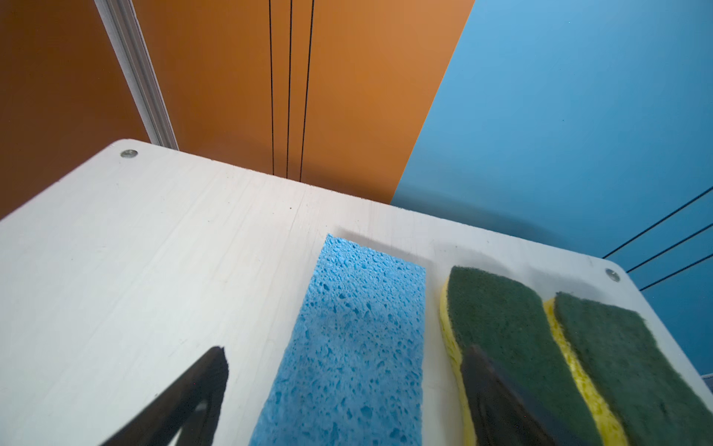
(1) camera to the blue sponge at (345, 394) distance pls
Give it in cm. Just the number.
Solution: 12.4
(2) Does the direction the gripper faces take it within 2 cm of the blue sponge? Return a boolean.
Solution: False
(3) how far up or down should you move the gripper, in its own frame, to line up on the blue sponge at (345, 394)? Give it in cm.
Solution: down: 4.2
